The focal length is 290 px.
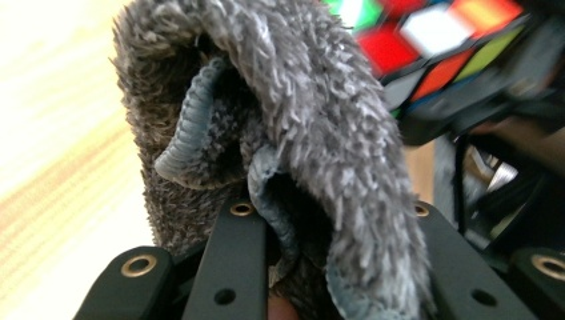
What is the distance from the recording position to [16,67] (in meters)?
0.210

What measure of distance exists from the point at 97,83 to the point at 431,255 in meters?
0.254

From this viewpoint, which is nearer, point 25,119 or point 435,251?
point 435,251

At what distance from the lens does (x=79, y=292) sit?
138 millimetres

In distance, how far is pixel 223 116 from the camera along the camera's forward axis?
8.0 cm

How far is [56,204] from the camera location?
0.160 meters

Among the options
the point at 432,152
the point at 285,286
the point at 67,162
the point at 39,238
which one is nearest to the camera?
the point at 285,286

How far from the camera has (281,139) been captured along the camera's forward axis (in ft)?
0.202

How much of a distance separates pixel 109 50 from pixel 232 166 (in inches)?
9.25

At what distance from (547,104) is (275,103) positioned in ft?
0.405

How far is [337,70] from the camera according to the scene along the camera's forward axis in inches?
2.50

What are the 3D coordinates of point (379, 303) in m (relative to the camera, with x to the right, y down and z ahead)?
(0.017, 0.026, 0.052)

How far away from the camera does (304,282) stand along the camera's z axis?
0.267ft

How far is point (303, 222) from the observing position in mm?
80

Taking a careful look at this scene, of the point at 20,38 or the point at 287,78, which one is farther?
the point at 20,38

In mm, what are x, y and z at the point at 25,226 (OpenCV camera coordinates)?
(-133, 34, 149)

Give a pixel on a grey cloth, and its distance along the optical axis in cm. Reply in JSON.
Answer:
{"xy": [300, 134], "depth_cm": 5.9}

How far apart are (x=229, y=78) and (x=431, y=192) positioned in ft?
0.839
